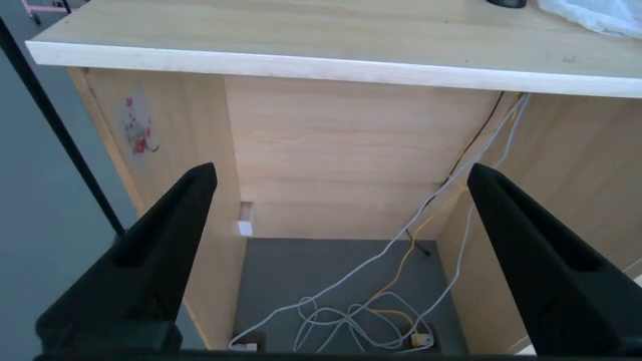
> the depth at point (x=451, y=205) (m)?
1.202 meters.
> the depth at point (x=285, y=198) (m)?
1.138 meters.
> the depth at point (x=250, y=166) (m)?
1.022 meters.
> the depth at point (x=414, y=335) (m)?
1.112 meters.
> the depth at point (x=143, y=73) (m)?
0.392 meters.
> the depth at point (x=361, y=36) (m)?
0.296 meters.
